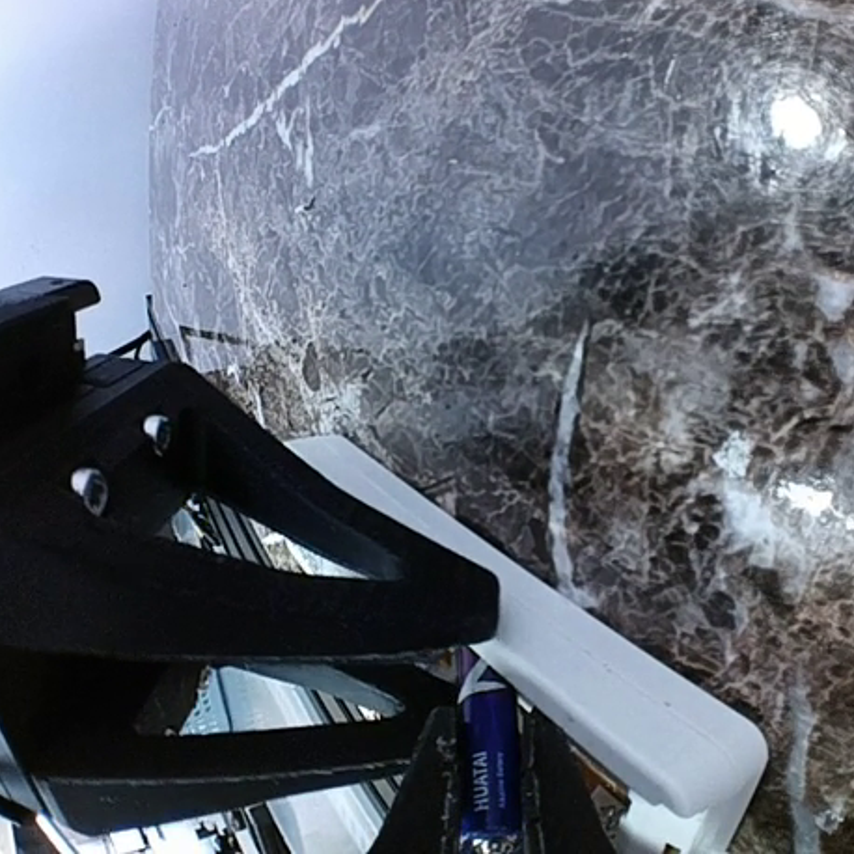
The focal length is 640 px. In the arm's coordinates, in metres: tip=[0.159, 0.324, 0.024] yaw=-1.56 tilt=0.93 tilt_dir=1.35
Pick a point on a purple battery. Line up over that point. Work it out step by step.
Purple battery: pixel (493, 821)
Going straight down, the gripper lands at: (594, 675)
Error right in the picture ≈ 0.015 m (measured in the arm's xy plane; from this camera angle, the point appears left of the landing spot)
Error up in the picture ≈ 0.001 m
Picture right, in the arm's axes = (cos(yaw), sin(yaw)) = (cos(-1.56), sin(-1.56)) = (0.011, -1.000)
Picture up, in the arm's axes = (-sin(yaw), cos(yaw)) = (1.000, 0.011)
Move = error right × picture right + error up × picture up = 0.015 × (0.011, -1.000) + 0.001 × (1.000, 0.011) = (0.001, -0.015) m
Goal = tip + move = (0.159, 0.324) + (0.001, -0.015) = (0.160, 0.309) m
Length of the move = √(0.001² + (-0.015)²) = 0.015 m
Lined up before the move (within 0.02 m)? 0.015 < 0.02, so yes
